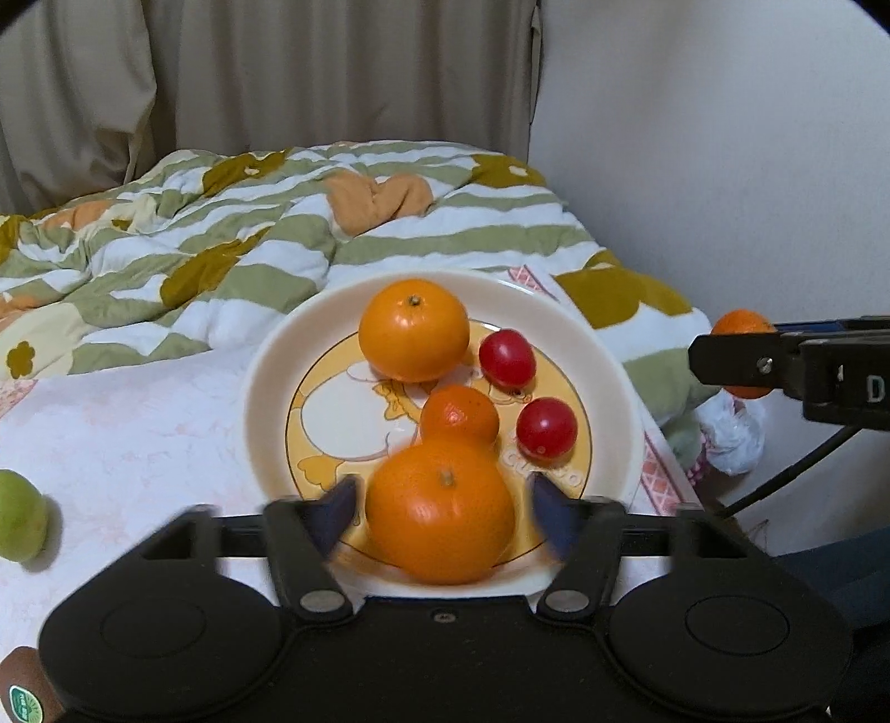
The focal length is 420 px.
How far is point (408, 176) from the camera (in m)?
0.77
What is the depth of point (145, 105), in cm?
67.6
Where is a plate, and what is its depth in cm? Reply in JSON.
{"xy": [262, 390], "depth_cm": 19.7}
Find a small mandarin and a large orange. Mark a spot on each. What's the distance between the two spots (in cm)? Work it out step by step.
Small mandarin: at (459, 417), depth ≈ 18.6 cm
Large orange: at (440, 515), depth ≈ 13.6 cm
Gap across the image ≈ 3.1 cm
Depth gap = 18.6 - 13.6 = 5.0 cm
Total distance = √(gap across the image² + depth gap²) = √(3.1² + 5.0²) = 5.9 cm
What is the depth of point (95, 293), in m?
0.52
